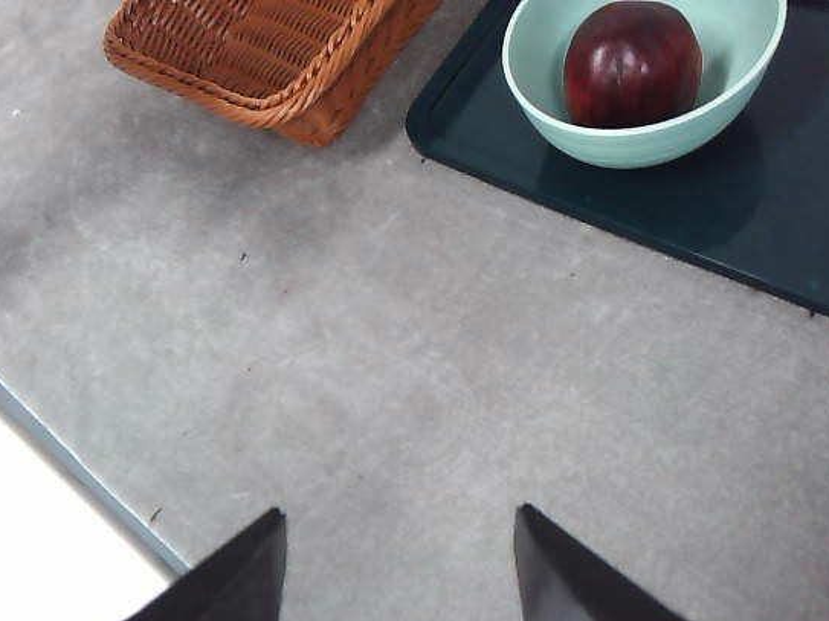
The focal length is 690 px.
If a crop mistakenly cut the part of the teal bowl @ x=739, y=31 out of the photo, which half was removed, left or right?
right
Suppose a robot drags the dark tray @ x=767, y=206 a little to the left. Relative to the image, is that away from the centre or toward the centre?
toward the centre
